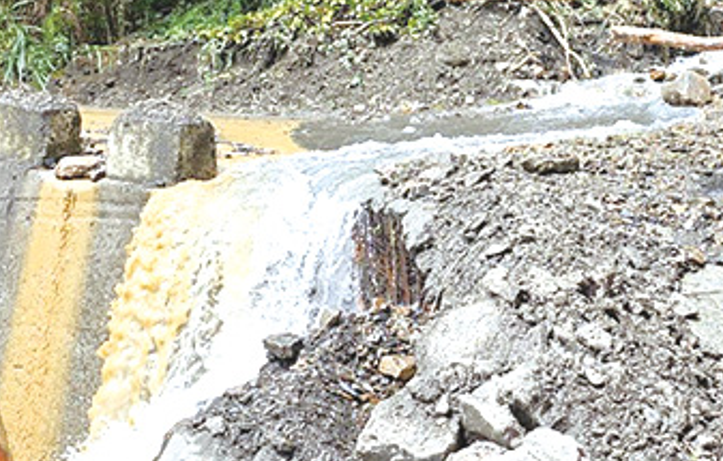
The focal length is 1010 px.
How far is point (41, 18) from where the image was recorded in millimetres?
19510

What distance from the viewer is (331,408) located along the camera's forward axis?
5399 millimetres

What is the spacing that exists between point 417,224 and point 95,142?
177 inches

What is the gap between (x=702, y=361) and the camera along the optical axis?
13.8 feet

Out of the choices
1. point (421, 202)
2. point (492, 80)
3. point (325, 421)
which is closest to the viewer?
point (325, 421)

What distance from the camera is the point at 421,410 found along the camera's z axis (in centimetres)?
429

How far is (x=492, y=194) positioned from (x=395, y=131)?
17.3 ft

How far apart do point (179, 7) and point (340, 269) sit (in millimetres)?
12797

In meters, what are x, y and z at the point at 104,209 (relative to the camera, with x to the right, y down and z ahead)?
(-1.89, -0.18, 8.13)

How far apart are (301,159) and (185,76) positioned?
25.1 ft

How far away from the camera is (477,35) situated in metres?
13.9

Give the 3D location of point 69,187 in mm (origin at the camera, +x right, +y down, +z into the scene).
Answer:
(-2178, -344, 8285)

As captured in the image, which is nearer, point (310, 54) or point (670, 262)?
point (670, 262)

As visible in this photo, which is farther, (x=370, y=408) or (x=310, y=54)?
(x=310, y=54)

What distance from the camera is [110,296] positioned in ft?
26.2

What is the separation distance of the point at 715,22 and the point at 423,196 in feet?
30.7

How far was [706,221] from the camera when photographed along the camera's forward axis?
6032 mm

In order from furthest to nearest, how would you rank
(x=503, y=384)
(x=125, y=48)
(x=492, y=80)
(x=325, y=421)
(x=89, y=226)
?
(x=125, y=48), (x=492, y=80), (x=89, y=226), (x=325, y=421), (x=503, y=384)

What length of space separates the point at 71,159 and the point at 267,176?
63.2 inches

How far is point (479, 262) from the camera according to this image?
566 centimetres

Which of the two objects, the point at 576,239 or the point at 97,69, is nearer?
the point at 576,239

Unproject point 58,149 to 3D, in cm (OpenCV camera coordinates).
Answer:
(-237, -67, 870)

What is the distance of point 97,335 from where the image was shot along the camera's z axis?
801cm
